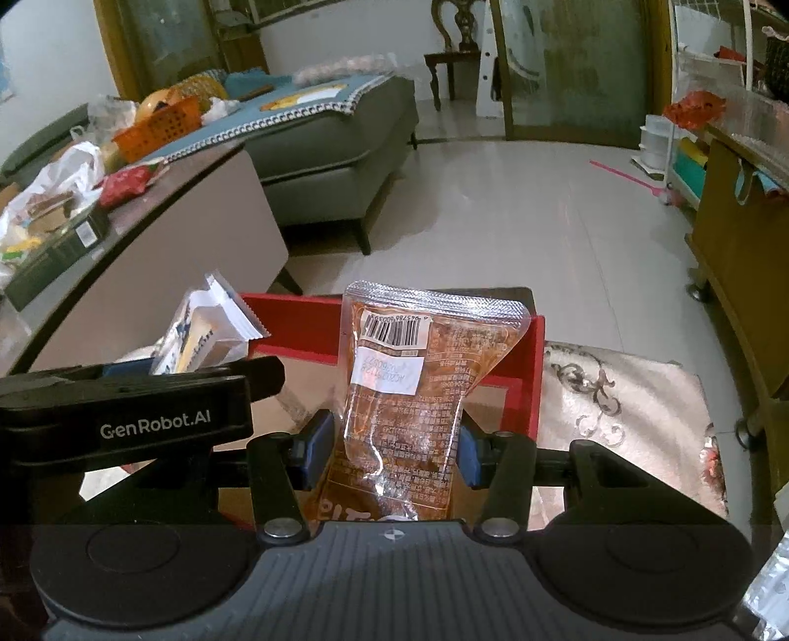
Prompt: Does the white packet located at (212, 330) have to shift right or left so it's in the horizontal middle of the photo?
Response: right

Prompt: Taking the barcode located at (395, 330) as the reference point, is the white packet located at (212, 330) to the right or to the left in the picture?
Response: left

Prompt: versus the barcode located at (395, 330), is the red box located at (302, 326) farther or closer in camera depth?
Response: farther

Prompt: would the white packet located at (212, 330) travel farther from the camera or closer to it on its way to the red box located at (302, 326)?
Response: farther

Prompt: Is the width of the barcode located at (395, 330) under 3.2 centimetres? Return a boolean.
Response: true

